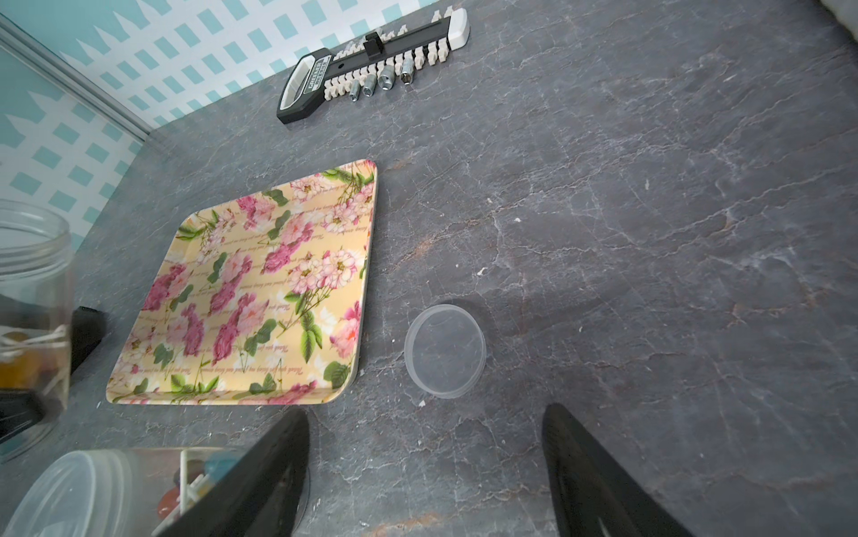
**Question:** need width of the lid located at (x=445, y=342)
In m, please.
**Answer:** 0.056 m

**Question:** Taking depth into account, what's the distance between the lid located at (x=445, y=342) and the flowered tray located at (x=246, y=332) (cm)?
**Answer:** 19.5 cm

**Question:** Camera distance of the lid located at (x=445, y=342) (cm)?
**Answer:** 20.6 cm

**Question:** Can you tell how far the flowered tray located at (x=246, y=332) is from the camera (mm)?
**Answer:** 280 mm

